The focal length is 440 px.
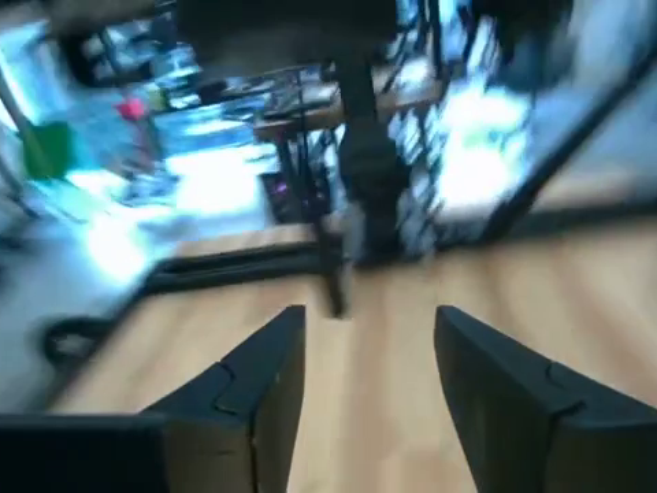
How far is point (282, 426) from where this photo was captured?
0.259 feet

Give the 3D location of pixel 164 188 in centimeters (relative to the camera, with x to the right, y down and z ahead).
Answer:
(-148.6, -52.7, 403.9)

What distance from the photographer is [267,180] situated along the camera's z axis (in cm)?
242.8

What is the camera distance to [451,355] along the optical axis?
0.094 m

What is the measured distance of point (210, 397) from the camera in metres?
0.062

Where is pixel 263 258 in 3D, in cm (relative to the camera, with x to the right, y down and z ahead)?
(-9.7, 1.8, 66.4)

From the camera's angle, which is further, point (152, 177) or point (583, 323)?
point (152, 177)

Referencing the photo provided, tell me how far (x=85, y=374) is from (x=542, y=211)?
0.608m

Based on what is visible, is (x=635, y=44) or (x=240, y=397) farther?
(x=635, y=44)

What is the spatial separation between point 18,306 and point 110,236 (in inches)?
39.05

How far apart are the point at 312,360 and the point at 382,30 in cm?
35.9

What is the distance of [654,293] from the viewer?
422mm

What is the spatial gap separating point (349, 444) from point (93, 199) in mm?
4280

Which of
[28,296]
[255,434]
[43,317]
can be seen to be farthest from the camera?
[28,296]

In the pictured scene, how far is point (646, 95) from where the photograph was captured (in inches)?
19.18

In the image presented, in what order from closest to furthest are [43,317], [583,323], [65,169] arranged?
[583,323] < [43,317] < [65,169]

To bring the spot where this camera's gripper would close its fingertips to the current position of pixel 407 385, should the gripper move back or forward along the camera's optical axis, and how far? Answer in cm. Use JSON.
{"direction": "forward", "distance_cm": 28.5}

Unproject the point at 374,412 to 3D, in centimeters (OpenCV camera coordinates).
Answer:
(3.9, 14.1, 37.4)

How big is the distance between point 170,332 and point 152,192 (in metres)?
3.785

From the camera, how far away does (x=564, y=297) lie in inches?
17.68

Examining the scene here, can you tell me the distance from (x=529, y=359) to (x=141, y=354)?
541mm

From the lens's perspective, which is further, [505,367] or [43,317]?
[43,317]

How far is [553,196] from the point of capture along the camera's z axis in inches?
24.14

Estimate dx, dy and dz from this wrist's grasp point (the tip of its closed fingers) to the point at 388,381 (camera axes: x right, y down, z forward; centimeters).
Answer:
(4.3, 10.3, 29.4)

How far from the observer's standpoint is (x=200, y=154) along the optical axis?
3958 mm

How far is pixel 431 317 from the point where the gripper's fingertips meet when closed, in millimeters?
380

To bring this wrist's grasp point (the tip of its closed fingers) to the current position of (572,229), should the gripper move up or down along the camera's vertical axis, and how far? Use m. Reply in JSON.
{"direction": "up", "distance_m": 0.041}
